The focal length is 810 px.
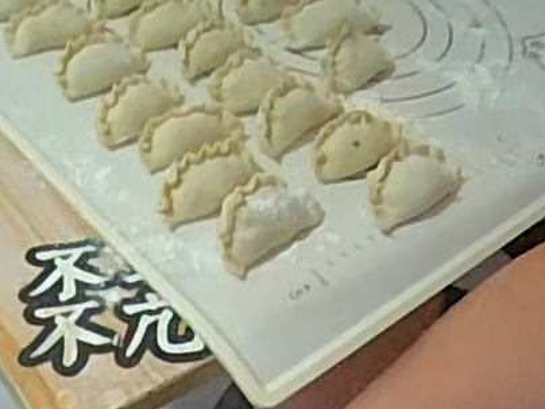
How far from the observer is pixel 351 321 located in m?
0.354

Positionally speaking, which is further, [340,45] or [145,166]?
[340,45]

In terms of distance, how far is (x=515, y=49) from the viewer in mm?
536

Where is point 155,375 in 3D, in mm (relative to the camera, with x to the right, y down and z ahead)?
(-46, 67, 316)

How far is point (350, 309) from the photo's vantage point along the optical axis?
359mm

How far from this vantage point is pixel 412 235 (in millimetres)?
393

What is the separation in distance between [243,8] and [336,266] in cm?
21.7

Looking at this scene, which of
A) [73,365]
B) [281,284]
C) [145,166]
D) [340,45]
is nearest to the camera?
[73,365]

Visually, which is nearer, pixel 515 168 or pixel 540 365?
pixel 540 365

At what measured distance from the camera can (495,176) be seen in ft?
1.420

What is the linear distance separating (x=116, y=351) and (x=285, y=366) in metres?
0.069

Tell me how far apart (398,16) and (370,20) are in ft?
0.090

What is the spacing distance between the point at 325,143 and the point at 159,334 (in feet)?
0.449

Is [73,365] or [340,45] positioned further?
[340,45]

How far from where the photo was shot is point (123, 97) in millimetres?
418

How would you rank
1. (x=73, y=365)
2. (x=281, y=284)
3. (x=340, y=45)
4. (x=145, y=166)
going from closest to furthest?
(x=73, y=365) < (x=281, y=284) < (x=145, y=166) < (x=340, y=45)

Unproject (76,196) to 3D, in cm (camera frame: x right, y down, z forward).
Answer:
(-9.3, -0.4, 38.5)

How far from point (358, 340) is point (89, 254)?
0.408 ft

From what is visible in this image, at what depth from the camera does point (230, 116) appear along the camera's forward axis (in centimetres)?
42.6

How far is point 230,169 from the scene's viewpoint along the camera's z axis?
0.394m

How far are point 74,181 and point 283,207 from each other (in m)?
0.104

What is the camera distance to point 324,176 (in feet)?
1.346

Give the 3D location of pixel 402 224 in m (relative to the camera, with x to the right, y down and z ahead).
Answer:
(0.063, 0.010, 0.393)
